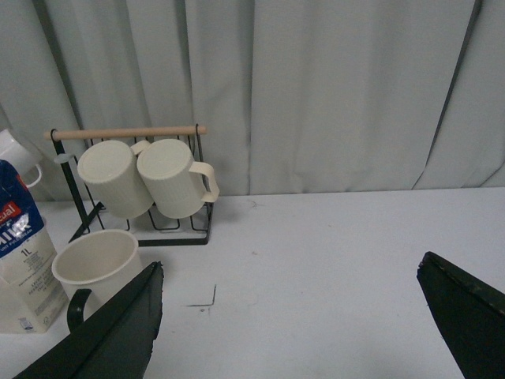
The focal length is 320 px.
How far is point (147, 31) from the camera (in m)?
0.439
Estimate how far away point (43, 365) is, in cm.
6.1
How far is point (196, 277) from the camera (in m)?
0.447
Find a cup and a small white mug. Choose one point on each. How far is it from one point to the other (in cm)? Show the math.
Cup: pixel (100, 262), depth ~ 41.5 cm
Small white mug: pixel (107, 165), depth ~ 41.7 cm
Offset across the image ~ 12.9 cm
Depth offset = 41.7 - 41.5 = 0.2 cm
Total distance = sqrt(offset across the image**2 + depth offset**2) = sqrt(12.9**2 + 0.2**2) = 12.9 cm
